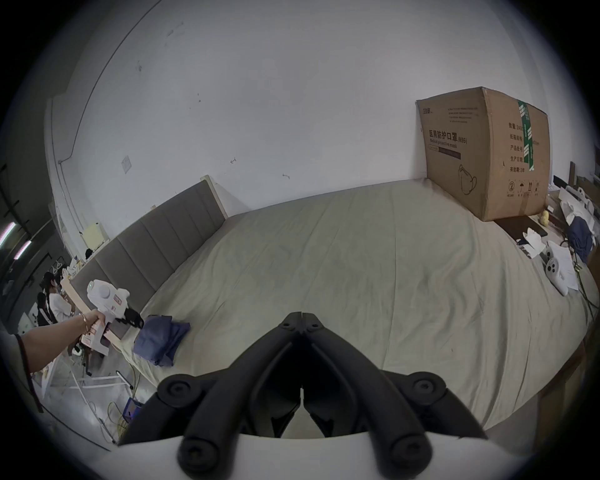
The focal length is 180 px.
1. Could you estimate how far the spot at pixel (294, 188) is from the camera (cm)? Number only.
116.5
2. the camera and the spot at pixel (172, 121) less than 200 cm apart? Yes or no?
Yes.
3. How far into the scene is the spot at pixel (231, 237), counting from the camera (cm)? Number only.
95.6
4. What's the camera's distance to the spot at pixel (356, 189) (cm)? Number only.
102.4
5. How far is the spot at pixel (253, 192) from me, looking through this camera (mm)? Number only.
1232
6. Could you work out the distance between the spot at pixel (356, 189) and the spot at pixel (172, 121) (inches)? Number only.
59.4
